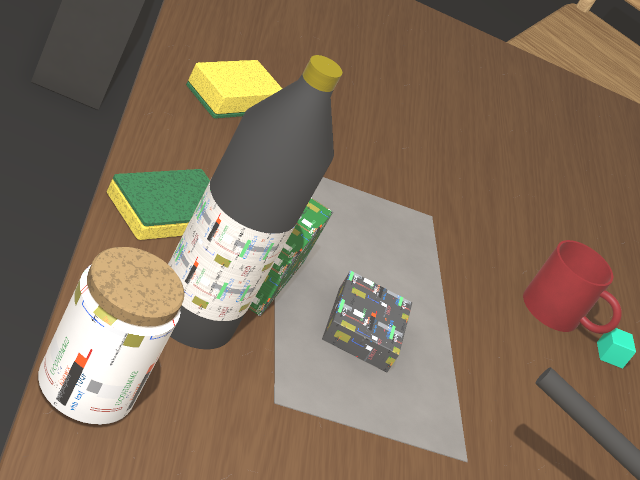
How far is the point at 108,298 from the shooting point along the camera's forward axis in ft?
3.528

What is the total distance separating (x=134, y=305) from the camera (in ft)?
3.546

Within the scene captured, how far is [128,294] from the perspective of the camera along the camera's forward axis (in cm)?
108.7

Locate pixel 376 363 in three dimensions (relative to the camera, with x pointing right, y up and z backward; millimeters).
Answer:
(58, -126, -1378)

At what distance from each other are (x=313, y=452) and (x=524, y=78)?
97.3cm

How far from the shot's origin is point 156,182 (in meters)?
1.409

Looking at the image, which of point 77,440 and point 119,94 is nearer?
point 77,440

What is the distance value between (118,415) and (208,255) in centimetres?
16.8

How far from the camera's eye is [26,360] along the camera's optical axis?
203.2 centimetres

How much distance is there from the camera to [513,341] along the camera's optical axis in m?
1.524

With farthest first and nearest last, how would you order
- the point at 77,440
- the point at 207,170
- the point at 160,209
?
the point at 207,170 > the point at 160,209 > the point at 77,440

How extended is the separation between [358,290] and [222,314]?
0.203 metres

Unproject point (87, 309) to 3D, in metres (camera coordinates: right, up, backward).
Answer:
(-0.188, -0.056, -1.088)

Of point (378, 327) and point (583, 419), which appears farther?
point (378, 327)

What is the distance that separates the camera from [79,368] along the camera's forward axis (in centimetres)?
111.4

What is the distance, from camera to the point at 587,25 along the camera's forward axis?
2739 mm

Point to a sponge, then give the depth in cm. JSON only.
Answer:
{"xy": [158, 200], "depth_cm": 138.8}

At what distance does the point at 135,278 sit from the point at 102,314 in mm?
43

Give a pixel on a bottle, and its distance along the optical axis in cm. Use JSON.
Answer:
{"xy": [253, 204], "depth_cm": 118.1}
